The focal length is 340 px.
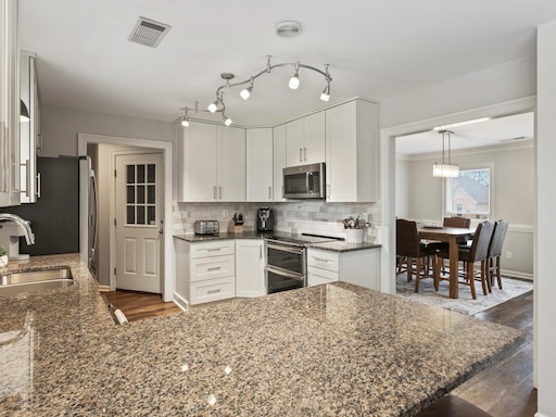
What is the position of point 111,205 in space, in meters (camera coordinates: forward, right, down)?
(4.96, -2.48, -0.04)

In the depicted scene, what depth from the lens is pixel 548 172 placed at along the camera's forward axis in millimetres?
1962

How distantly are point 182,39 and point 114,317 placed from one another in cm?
163

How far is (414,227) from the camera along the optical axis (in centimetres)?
481

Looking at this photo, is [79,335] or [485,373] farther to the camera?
[485,373]

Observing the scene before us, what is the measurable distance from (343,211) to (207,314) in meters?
2.79

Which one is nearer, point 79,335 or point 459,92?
point 79,335

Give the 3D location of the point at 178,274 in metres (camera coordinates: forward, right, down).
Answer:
(4.25, -1.26, 0.83)

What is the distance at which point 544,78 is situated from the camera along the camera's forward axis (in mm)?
1962

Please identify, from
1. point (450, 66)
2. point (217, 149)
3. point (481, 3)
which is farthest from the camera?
point (217, 149)

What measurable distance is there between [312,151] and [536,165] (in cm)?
213

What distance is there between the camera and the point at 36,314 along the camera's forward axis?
135 cm

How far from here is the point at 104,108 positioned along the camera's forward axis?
3.52m

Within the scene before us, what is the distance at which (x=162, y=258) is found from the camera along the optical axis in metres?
4.61

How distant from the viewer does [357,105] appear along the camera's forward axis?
3.22 metres

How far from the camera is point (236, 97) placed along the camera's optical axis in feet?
10.5

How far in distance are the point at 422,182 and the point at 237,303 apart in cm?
729

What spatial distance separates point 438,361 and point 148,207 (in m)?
4.49

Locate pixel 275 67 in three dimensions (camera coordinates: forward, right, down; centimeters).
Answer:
(242, -2, -102)

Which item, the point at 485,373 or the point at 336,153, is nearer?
the point at 485,373

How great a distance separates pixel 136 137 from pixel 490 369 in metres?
4.18

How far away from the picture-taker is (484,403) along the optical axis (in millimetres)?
2319

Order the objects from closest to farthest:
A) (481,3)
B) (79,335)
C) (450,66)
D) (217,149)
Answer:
(79,335)
(481,3)
(450,66)
(217,149)
